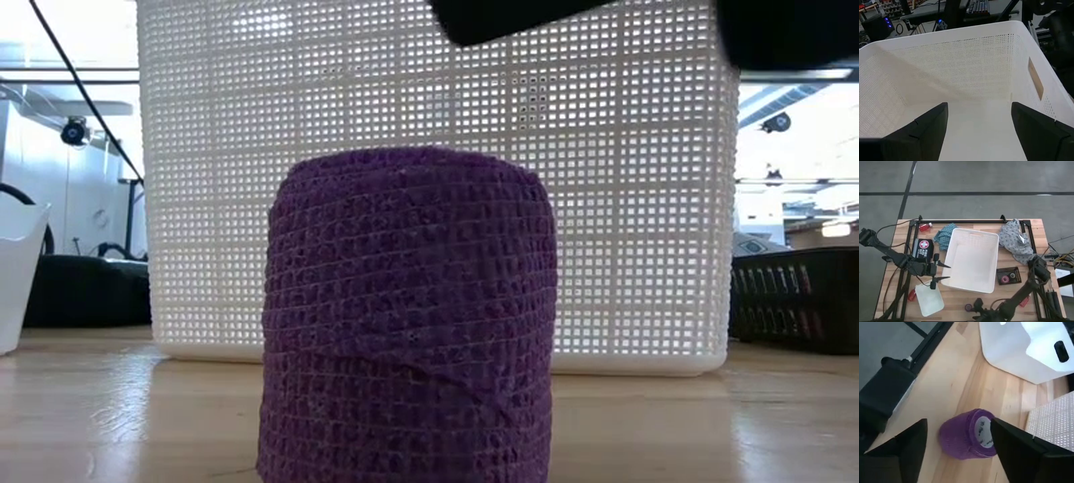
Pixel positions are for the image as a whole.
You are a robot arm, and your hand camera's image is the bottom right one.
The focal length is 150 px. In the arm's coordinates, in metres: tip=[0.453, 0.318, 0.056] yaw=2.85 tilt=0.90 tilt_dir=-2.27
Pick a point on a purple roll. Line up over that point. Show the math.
Purple roll: at (968, 433)
Spot straight below the gripper: (932, 441)
Gap right in the image ~ 0.014 m
Gap up in the image ~ 0.000 m
Image right, in the arm's axes = (cos(yaw), sin(yaw)) = (cos(2.85), sin(2.85)) = (-0.958, 0.287)
Image up, in the arm's axes = (-sin(yaw), cos(yaw)) = (-0.287, -0.958)
Move = gap right * image right + gap up * image up = 0.014 * (-0.958, 0.287) + 0.000 * (-0.287, -0.958) = (-0.013, 0.004) m
Goal = tip + move = (0.453, 0.318) + (-0.013, 0.004) = (0.440, 0.322) m
Length of the move = sqrt((-0.013)**2 + 0.004**2) = 0.014 m
Lined up already (within 0.02 m)? 0.014 < 0.02, so yes
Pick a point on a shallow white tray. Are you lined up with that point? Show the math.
Shallow white tray: at (1025, 349)
Spot straight below the gripper: (932, 441)
Gap right in the image ~ 0.118 m
Gap up in the image ~ 0.136 m
Image right, in the arm's axes = (cos(yaw), sin(yaw)) = (cos(2.85), sin(2.85)) = (-0.958, 0.287)
Image up, in the arm's axes = (-sin(yaw), cos(yaw)) = (-0.287, -0.958)
Move = gap right * image right + gap up * image up = 0.118 * (-0.958, 0.287) + 0.136 * (-0.287, -0.958) = (-0.152, -0.096) m
Goal = tip + move = (0.453, 0.318) + (-0.152, -0.096) = (0.301, 0.222) m
Length of the move = sqrt((-0.152)**2 + (-0.096)**2) = 0.180 m
Lined up (within 0.02 m)? 0.180 >= 0.02, so no
